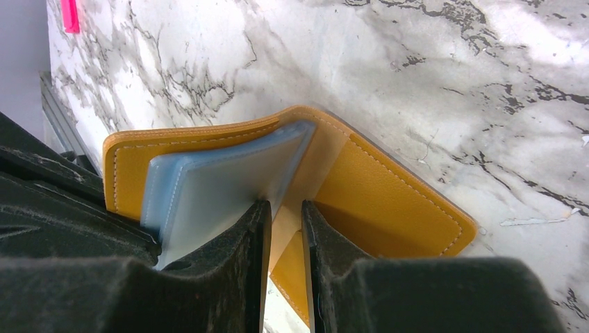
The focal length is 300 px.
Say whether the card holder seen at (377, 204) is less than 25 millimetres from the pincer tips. Nope
